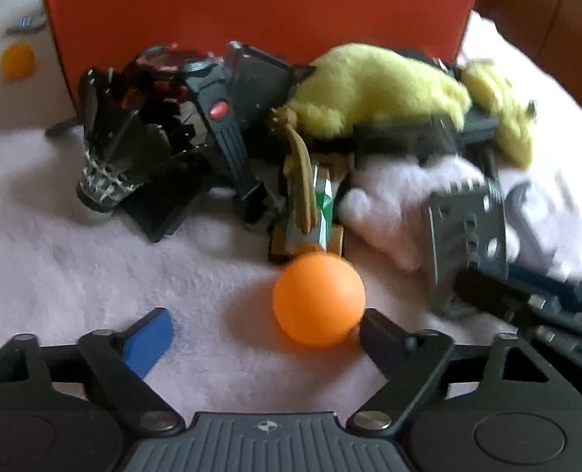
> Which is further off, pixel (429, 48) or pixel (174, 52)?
Pixel (429, 48) is the more distant one.
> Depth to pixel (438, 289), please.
Looks like 16.5 cm.
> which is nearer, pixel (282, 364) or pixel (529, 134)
Pixel (282, 364), it seems.
